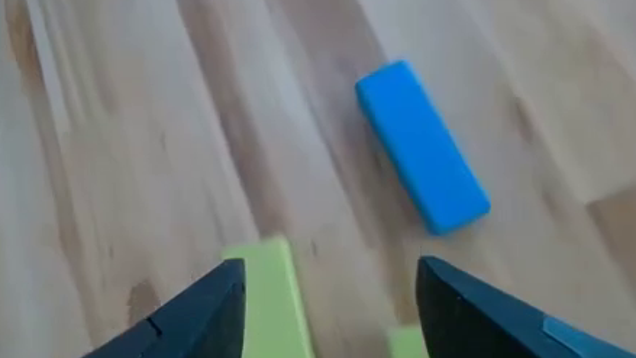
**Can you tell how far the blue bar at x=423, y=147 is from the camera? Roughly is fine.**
8 in

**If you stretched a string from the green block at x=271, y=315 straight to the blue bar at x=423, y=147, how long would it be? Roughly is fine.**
4 in

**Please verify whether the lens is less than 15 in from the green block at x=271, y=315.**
yes

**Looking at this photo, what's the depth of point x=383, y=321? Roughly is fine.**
8 in

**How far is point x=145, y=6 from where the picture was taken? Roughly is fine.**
10 in

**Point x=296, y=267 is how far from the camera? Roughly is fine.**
8 in

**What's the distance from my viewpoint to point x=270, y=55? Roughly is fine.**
9 in

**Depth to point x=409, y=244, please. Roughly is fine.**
8 in

